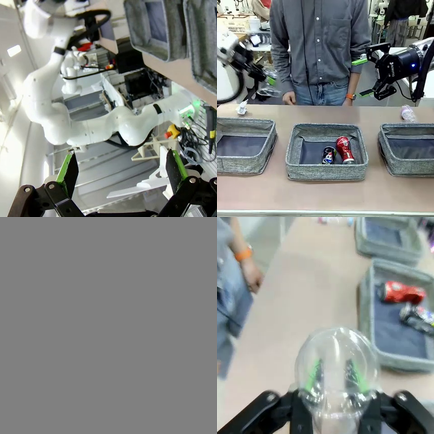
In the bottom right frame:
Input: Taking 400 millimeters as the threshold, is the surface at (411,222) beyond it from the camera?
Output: yes
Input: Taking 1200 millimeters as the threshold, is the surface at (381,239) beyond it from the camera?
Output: no
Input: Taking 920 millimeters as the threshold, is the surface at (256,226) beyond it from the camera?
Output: yes
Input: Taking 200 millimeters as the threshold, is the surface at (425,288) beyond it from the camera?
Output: yes
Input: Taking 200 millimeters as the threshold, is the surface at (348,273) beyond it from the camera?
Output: yes
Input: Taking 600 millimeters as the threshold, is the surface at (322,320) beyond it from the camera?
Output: no
